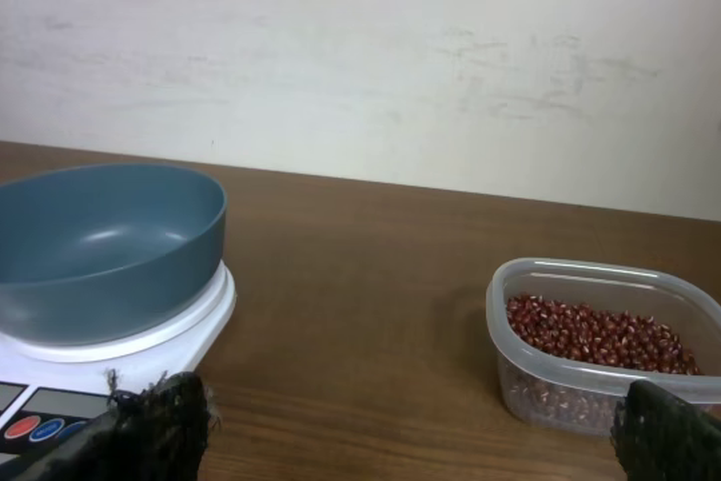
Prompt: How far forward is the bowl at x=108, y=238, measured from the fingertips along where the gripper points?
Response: Roughly 0.249 m.

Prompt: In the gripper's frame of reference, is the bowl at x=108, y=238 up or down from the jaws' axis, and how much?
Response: 0.075 m down.

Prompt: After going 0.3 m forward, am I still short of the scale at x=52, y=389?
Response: No.

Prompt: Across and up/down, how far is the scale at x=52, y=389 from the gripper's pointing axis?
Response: 0.222 m to the left, then 0.119 m down.

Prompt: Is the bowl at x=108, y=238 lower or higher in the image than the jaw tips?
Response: Higher.

